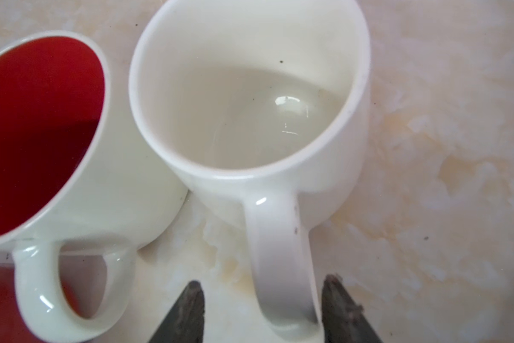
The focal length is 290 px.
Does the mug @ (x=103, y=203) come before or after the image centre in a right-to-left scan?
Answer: after
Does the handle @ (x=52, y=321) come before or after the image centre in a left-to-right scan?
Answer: before
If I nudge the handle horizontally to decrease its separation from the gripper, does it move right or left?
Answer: right
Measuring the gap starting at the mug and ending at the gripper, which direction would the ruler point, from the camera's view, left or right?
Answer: right
